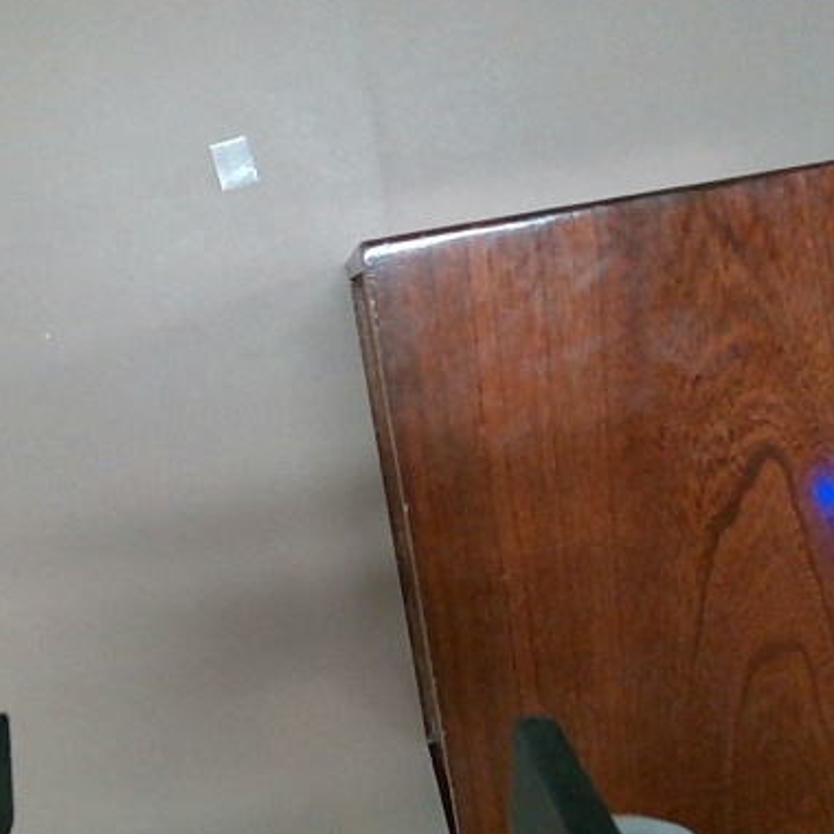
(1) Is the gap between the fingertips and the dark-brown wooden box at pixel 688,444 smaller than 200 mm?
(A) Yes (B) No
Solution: (B)
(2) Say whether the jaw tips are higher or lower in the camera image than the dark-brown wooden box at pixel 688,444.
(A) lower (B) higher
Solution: (A)
